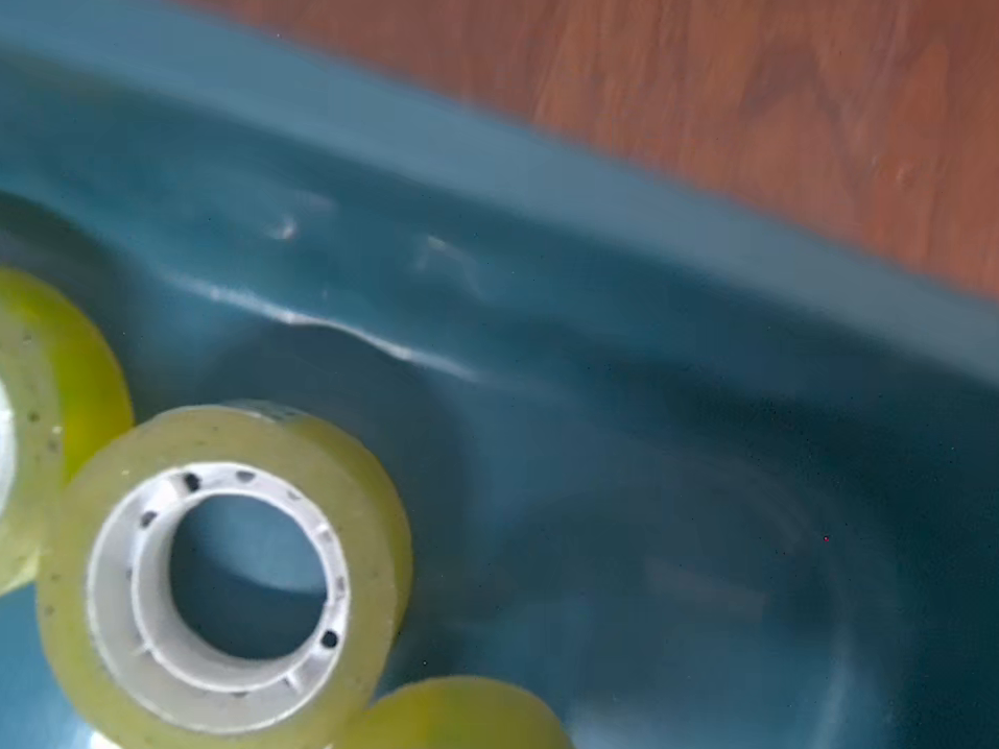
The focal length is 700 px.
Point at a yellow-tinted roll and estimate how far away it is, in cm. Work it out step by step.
Location: (209, 715)
Opposite edges: (55, 532), (392, 644)
Span in the image = sqrt((392 - 55)**2 + (644 - 532)**2) = 355 px
True span ~ 4.6 cm
Depth = focal length * true span / span in the image = 700 * 4.6 / 355 = 9.1 cm
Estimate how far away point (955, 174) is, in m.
0.123
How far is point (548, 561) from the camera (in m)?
0.116
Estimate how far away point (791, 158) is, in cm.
12.0
